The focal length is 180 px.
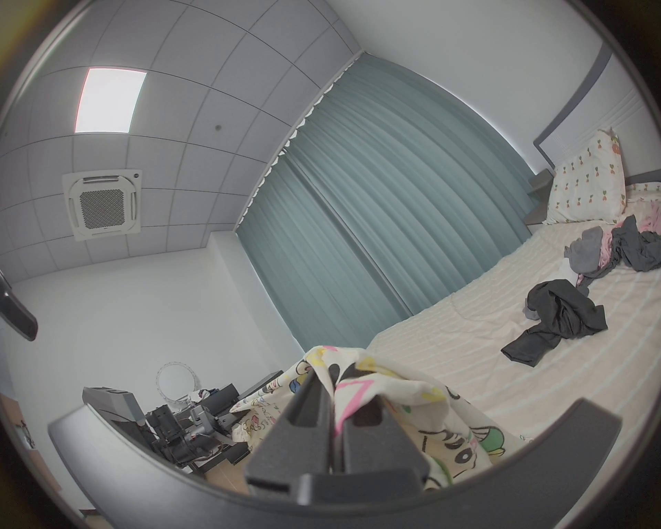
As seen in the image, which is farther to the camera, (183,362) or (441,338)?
(183,362)

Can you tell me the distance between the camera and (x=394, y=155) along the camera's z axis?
4.750 feet

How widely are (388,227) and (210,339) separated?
8.649ft

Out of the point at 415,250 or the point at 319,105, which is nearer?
the point at 415,250

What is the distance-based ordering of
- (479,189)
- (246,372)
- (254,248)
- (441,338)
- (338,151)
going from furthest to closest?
1. (254,248)
2. (246,372)
3. (338,151)
4. (479,189)
5. (441,338)

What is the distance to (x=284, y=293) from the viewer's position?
2.51 metres

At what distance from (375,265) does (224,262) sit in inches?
87.59

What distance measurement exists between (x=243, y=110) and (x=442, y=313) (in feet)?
8.45

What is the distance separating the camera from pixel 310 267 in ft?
7.13

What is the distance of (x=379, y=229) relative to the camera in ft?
5.43

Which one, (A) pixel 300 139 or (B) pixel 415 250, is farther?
(A) pixel 300 139

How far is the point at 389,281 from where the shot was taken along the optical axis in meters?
1.68

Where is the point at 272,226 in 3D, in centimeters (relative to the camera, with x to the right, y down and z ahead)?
(-81.2, -55.2, 244.1)

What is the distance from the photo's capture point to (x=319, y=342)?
225.5cm

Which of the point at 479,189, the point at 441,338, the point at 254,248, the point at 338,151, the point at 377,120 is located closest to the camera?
the point at 441,338

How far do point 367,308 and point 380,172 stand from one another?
4.534ft

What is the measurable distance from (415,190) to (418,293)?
3.063 ft

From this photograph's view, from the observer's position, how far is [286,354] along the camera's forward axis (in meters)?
2.30

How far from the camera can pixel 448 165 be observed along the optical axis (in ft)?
4.01

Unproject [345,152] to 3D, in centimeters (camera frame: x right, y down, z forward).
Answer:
(16.3, -119.5, 169.9)

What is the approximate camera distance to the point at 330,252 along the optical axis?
1.99m

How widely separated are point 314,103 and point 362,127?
32.23 inches

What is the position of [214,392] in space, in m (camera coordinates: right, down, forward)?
(-1.301, 1.430, 1.522)
